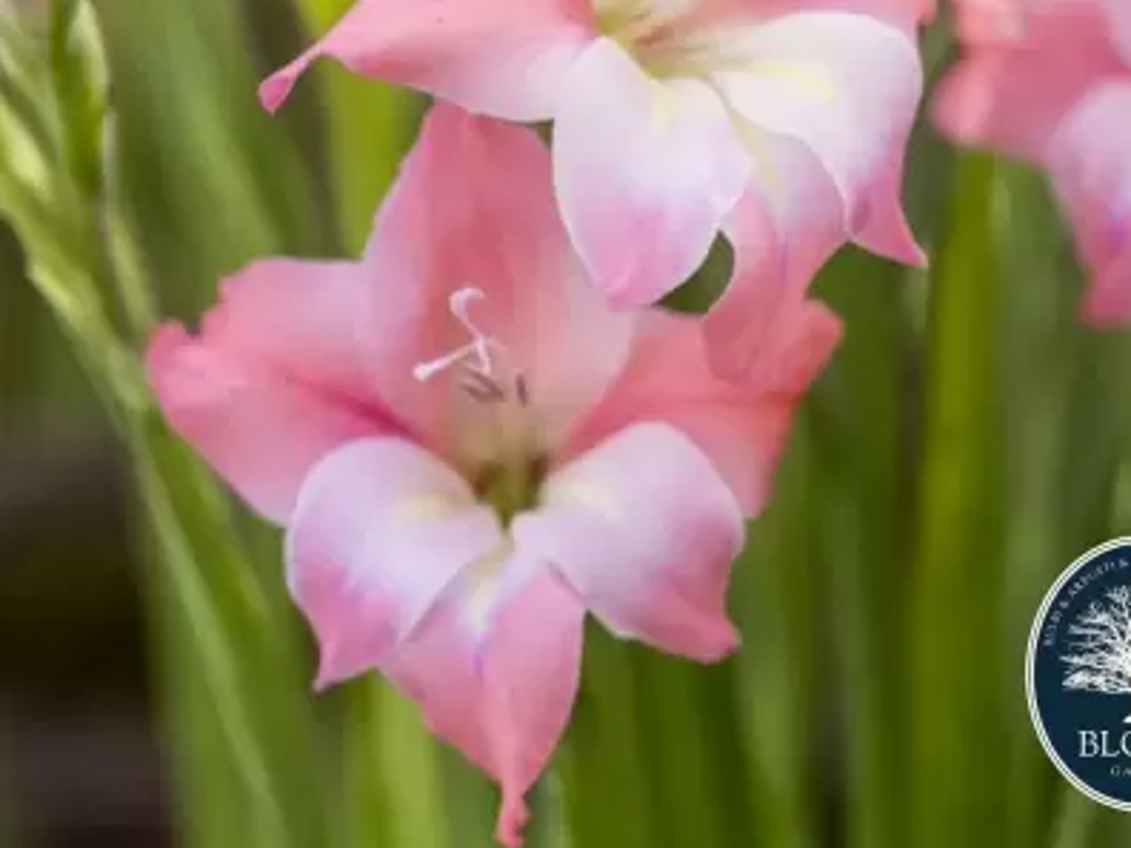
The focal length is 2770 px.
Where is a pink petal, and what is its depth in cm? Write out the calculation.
Location: (489, 252)
Endpoints: (429, 112), (544, 426)
Apparent size = √((544 - 429)² + (426 - 112)²) = 334 px
Real size ≈ 3.9 cm
Distance = focal length × real size / apparent size = 2770 × 3.9 / 334 = 32.3 cm
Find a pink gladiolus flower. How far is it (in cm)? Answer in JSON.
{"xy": [684, 21], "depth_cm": 32.3}
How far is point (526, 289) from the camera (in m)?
0.329
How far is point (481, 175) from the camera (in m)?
0.320
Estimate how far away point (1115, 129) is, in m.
0.351
